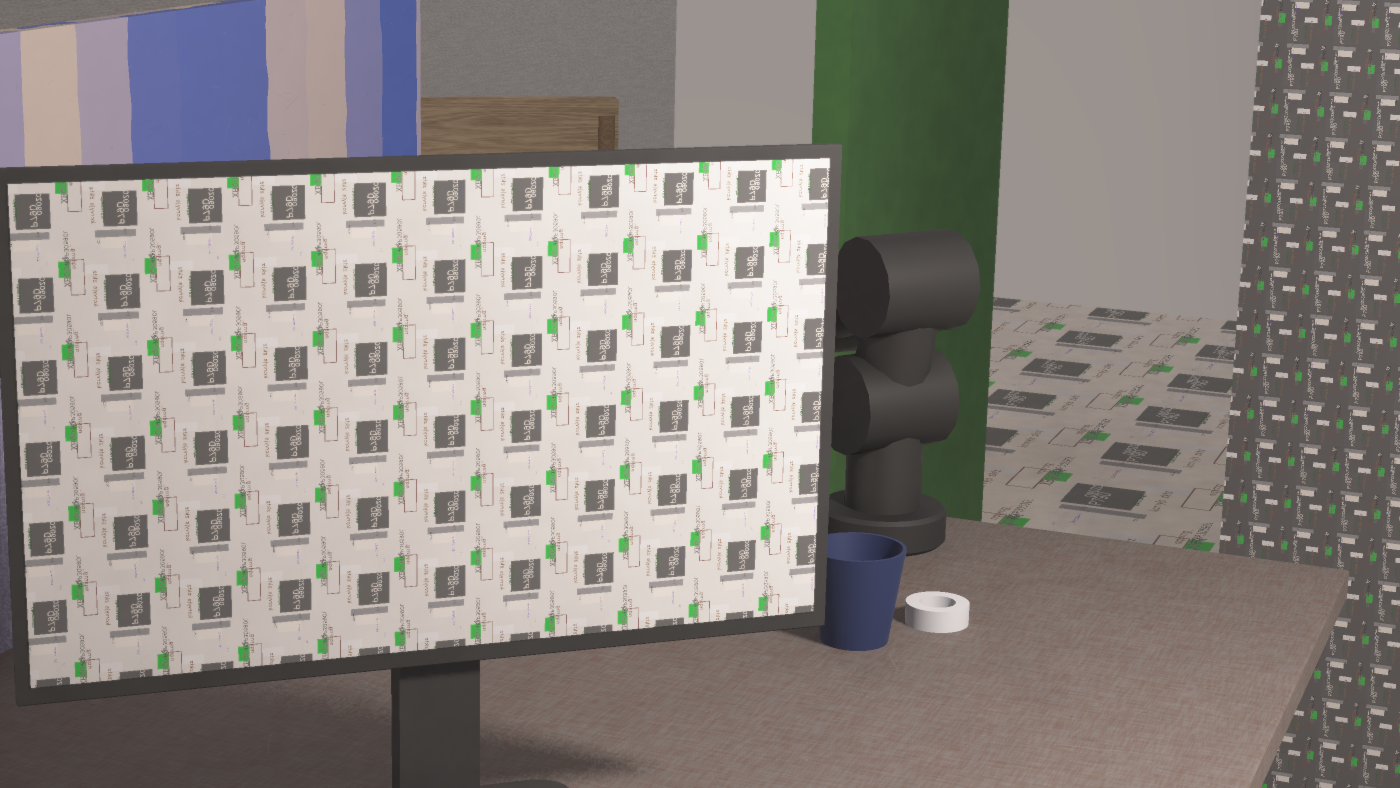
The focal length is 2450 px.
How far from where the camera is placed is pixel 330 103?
7.918ft

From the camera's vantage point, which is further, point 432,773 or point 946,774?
point 946,774

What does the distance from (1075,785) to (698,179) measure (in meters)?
0.546

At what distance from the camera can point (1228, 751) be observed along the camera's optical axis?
1.869 m

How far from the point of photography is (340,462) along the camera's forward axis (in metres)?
1.565

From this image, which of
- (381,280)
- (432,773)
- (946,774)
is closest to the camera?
(381,280)

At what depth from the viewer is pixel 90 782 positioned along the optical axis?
5.783 ft

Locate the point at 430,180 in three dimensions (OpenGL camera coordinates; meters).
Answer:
(-0.170, 0.134, -1.541)

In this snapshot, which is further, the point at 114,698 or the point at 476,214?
the point at 114,698

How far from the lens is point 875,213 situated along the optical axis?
3389 mm

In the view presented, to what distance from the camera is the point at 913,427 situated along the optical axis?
2313 mm

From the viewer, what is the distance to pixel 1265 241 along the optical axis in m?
3.192

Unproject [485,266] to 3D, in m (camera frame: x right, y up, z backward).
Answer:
(-0.137, 0.082, -1.567)

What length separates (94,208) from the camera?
1474 millimetres

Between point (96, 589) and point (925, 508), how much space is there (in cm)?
102.0

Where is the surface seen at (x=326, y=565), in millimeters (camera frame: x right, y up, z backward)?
(-241, -111, -1578)

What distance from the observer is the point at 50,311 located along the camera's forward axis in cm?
148.0

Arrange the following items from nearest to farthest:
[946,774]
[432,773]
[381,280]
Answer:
[381,280] < [432,773] < [946,774]

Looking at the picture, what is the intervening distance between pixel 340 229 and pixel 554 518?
0.245 meters

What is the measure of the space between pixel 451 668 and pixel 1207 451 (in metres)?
3.796

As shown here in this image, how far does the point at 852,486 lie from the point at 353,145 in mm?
611

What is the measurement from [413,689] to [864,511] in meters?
0.796
